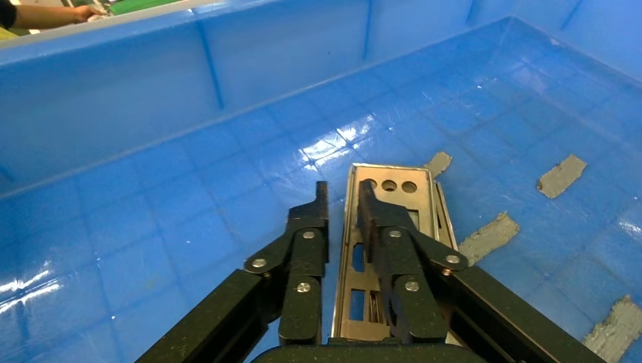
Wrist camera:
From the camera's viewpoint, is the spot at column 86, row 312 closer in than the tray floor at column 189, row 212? Yes
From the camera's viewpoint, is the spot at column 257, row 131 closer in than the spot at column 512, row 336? No
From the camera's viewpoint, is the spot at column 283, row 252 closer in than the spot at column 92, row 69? Yes
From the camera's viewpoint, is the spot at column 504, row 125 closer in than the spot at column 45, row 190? No
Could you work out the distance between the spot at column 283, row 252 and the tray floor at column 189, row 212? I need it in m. 0.098 m
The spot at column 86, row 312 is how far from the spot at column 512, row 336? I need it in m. 0.174 m
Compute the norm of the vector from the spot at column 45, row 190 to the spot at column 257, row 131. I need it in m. 0.131 m
